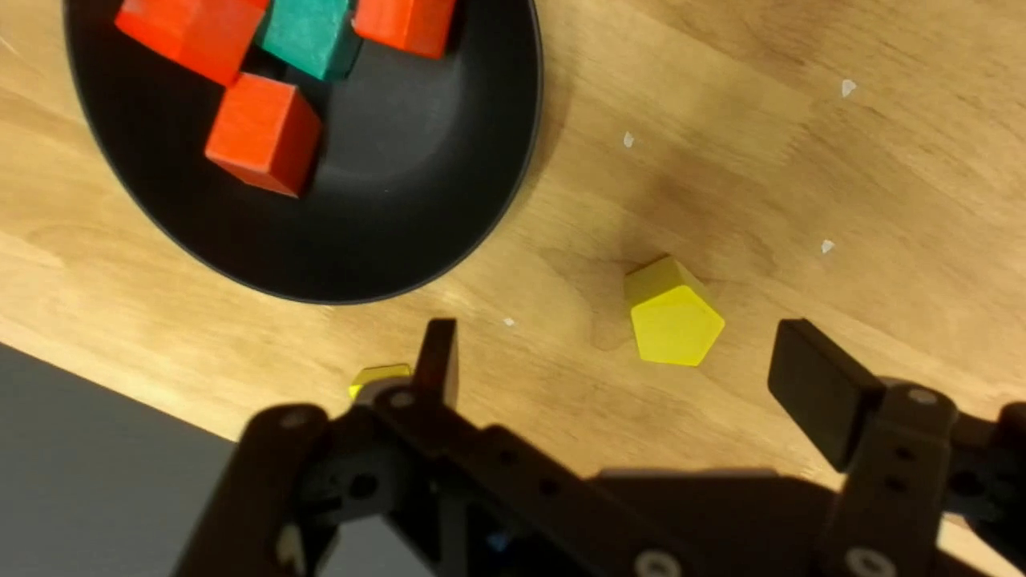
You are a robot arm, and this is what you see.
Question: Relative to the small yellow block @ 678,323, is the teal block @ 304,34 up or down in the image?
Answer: Up

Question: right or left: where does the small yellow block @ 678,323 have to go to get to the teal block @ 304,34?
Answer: Left

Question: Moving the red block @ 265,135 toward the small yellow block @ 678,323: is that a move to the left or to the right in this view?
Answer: Right

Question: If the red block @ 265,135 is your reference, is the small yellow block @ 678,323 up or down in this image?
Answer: Down

